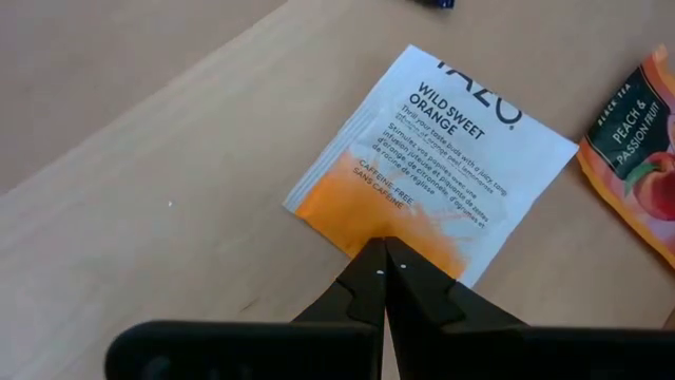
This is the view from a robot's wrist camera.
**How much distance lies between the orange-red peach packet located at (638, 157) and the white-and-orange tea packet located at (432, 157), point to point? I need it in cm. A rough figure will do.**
9 centimeters

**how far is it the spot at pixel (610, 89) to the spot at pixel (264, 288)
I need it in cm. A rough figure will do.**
15 centimeters

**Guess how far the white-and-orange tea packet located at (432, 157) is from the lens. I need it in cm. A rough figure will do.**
11 centimeters

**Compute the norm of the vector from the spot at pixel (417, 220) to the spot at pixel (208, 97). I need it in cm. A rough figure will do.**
8 centimeters

